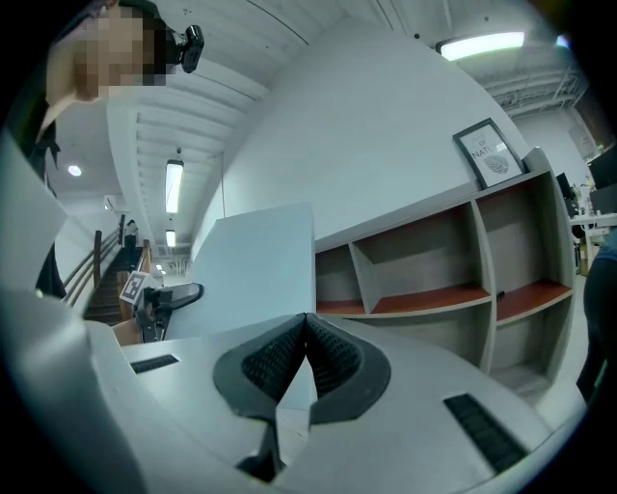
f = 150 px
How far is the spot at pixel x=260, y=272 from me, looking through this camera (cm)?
About 20.4 centimetres.
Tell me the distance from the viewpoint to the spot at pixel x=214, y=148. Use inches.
About 59.9 inches from the camera.
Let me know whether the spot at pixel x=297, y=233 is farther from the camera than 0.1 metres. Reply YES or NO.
YES
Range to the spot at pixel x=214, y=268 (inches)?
I'd say 8.8 inches.
